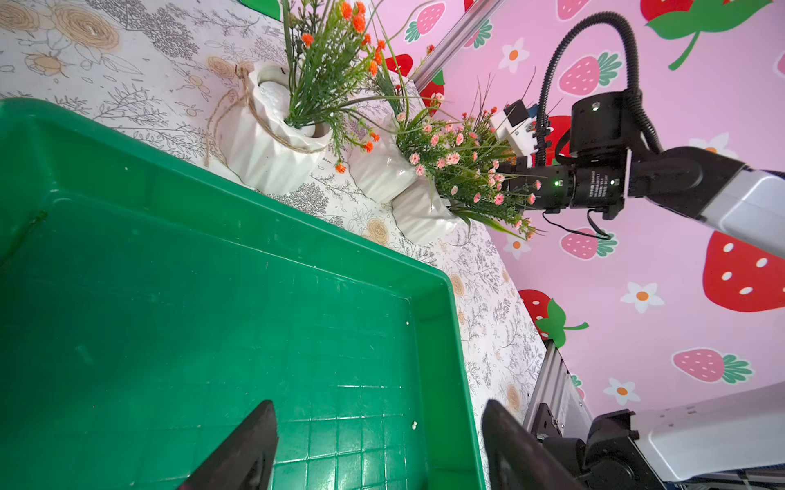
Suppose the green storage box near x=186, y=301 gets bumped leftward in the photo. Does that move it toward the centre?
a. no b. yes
a. no

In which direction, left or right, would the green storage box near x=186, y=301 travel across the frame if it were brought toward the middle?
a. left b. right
b. right

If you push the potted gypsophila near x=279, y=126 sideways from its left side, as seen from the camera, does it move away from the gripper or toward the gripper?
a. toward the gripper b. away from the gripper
a. toward the gripper

